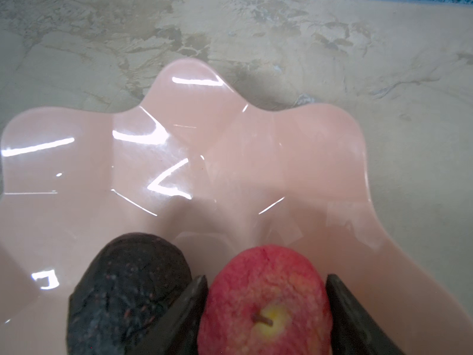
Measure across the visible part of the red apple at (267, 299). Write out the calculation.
Actual size ~ 4.7 cm
Opposite edges: (207, 299), (328, 299)
Size in the image = 328 - 207 = 121 px
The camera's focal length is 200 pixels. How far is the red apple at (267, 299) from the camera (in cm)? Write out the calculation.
Depth = focal length * actual size / size in the image = 200 * 4.7 / 121 = 7.8 cm
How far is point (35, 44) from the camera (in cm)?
24.0
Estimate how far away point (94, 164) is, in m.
0.132
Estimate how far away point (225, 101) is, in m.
0.125
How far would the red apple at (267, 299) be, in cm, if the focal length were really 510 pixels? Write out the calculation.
Depth = focal length * actual size / size in the image = 510 * 4.7 / 121 = 19.8 cm
